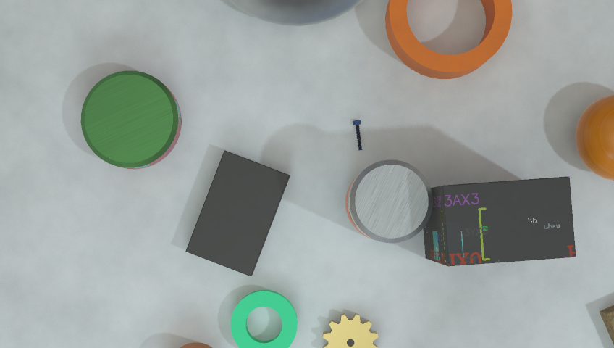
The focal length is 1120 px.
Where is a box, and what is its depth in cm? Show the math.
Pixel: (237, 213)
Edges: (218, 263), (257, 162)
Apparent size = √((257 - 218)² + (263 - 162)²) = 108 px
Physical size ≈ 9.4 cm
Depth = focal length · physical size / apparent size = 1120 · 9.4 / 108 = 97.5 cm
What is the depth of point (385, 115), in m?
1.007
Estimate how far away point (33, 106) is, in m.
1.006
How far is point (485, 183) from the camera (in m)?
0.844
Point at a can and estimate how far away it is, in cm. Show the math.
Pixel: (389, 201)
Edges: (359, 232), (419, 172)
Apparent size = √((419 - 359)² + (232 - 172)²) = 85 px
Physical size ≈ 6.7 cm
Depth = focal length · physical size / apparent size = 1120 · 6.7 / 85 = 88.3 cm
